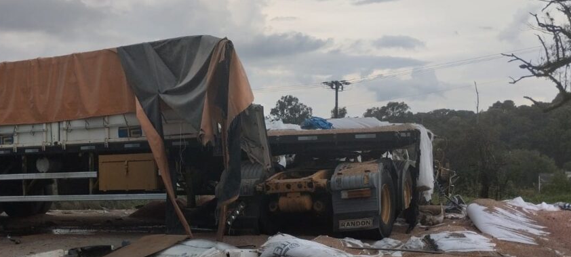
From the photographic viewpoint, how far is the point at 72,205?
19.2 metres

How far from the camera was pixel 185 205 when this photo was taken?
11.6 metres

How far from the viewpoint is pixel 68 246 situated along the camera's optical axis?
10.1m

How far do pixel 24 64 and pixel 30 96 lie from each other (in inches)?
23.4

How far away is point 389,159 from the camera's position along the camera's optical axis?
11.4 meters

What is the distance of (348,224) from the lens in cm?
982

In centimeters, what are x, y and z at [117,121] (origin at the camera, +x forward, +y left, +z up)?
(1127, 277, 11)

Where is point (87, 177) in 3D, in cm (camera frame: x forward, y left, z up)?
(1178, 343, -84)

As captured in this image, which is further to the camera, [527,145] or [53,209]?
[527,145]

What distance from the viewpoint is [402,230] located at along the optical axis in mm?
11884

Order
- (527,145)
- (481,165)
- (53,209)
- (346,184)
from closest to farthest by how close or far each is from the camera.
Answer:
(346,184), (53,209), (481,165), (527,145)

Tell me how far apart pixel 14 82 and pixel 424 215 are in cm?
785

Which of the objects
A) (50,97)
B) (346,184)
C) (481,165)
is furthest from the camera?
(481,165)

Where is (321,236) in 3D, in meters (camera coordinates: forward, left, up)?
(9.57, -0.49, -1.49)

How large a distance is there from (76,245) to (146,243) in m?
2.87

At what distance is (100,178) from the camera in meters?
11.6

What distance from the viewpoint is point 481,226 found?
11034mm

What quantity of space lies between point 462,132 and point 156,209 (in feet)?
46.9

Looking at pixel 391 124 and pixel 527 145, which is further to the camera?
pixel 527 145

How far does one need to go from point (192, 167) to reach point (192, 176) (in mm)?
157

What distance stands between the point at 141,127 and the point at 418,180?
212 inches

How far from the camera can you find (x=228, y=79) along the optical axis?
32.8 ft
